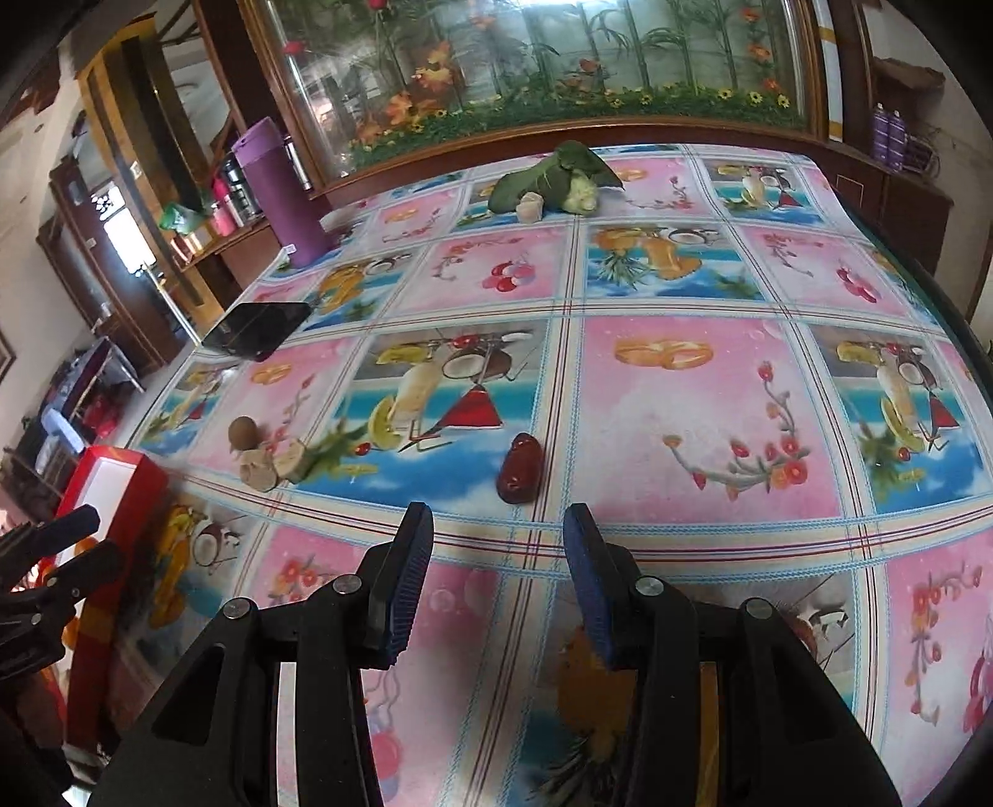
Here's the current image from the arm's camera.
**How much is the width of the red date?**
17 mm.

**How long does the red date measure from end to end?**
30 mm.

